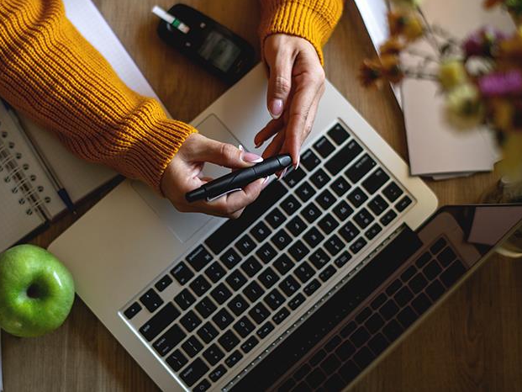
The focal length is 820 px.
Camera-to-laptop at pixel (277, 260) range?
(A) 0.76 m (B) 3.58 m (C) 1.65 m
A
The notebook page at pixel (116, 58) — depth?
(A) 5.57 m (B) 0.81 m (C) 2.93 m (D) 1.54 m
B
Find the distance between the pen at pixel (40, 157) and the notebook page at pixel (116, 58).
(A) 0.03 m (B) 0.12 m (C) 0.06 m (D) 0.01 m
B
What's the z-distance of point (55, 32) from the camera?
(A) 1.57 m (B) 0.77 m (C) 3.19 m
B
